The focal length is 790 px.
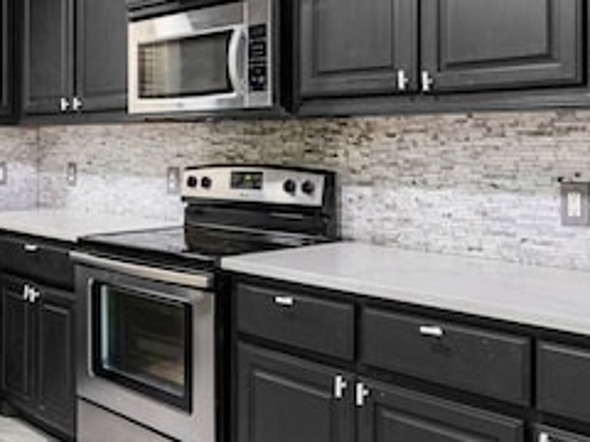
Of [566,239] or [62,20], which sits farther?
[62,20]

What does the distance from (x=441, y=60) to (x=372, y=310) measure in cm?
76

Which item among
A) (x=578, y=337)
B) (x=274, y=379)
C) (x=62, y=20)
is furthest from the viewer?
(x=62, y=20)

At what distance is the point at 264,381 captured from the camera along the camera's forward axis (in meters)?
2.51

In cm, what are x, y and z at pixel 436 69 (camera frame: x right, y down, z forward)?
(40, -45, 240)

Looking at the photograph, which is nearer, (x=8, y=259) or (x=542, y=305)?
(x=542, y=305)

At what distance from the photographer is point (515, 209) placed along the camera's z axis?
2.62m

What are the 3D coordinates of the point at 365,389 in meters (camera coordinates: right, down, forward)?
(0.17, 0.44, 2.26)

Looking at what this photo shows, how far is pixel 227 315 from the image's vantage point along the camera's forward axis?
8.48 feet

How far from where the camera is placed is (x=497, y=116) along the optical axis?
2633mm

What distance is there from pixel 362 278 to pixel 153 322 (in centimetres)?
89

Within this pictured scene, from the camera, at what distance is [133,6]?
318cm

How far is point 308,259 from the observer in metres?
2.59

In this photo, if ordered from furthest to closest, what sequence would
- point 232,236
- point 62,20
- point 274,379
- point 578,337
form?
point 62,20
point 232,236
point 274,379
point 578,337

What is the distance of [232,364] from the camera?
2601 mm

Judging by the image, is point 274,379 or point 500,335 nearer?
point 500,335

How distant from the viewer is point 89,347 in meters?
3.04

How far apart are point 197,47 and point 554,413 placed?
1747 millimetres

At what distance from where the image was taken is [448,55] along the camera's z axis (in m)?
2.37

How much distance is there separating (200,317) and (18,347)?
4.42 ft

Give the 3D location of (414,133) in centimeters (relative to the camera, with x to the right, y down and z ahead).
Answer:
(39, -31, 284)

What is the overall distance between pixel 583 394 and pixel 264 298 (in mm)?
924

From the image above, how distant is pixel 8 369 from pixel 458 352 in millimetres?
2335
